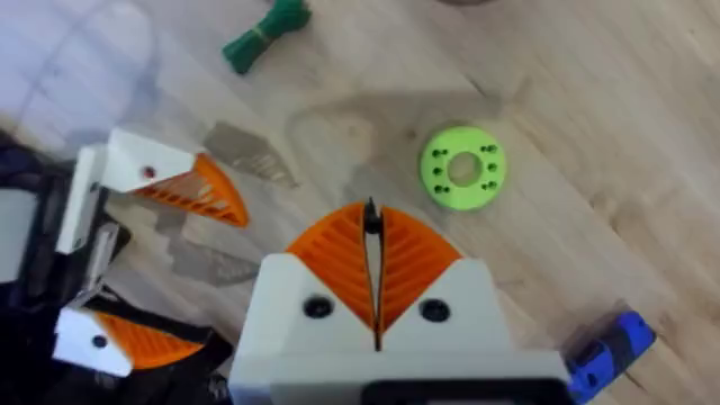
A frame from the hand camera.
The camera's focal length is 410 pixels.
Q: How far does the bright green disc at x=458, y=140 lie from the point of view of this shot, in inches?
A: 16.8 in
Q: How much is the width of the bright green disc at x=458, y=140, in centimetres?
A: 9.1 cm
